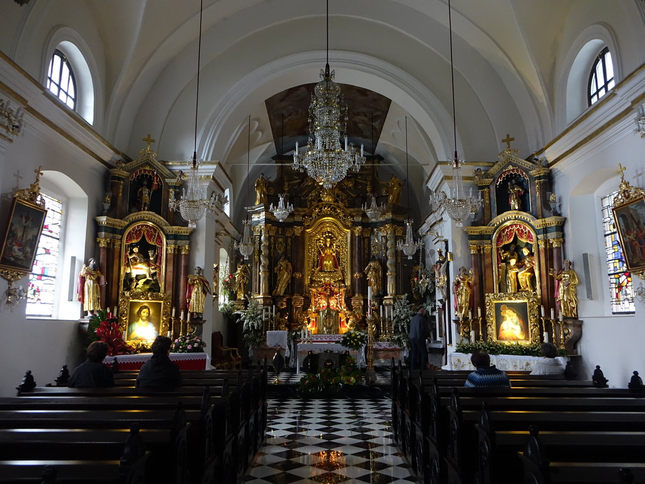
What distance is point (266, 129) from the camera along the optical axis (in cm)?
1731

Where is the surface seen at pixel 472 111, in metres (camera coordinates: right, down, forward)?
(3.90, -3.41, 12.91)

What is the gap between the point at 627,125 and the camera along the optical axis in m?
8.45

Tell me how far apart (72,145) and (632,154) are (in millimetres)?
10341

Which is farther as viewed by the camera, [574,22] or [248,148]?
[248,148]

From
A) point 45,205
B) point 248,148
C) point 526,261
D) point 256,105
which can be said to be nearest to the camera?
point 45,205

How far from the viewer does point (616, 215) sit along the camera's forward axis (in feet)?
27.1

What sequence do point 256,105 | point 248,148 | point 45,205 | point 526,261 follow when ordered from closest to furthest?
1. point 45,205
2. point 526,261
3. point 256,105
4. point 248,148

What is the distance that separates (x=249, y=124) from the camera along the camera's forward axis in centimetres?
1558

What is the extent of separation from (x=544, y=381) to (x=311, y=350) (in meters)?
7.20

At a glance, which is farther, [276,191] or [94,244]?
[276,191]

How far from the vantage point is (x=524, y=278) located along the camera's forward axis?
1135 centimetres

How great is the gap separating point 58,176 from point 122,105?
114 inches

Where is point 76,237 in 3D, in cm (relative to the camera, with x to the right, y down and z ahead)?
(-528, -9, 1065)

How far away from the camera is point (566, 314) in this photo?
10.1m

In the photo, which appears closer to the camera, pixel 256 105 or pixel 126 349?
pixel 126 349

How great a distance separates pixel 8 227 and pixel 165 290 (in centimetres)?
447

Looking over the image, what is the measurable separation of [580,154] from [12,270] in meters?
10.7

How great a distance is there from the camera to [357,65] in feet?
42.5

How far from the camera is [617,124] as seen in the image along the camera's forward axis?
28.5 feet

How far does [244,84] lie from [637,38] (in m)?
8.65

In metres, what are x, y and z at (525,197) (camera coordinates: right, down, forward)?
(4.84, -1.06, 11.80)

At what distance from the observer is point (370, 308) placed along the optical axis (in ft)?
39.7
